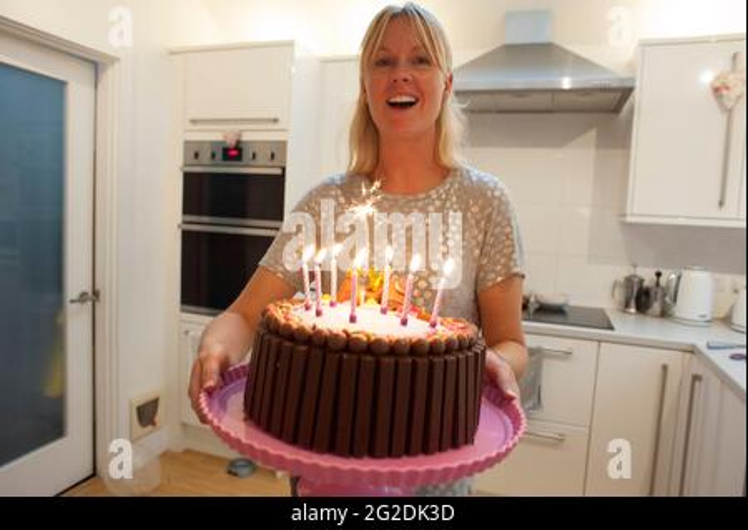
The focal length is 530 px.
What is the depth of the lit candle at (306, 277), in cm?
80.7
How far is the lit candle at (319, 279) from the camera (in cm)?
76.3
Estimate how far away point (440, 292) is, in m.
0.728
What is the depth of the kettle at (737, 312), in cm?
217.8
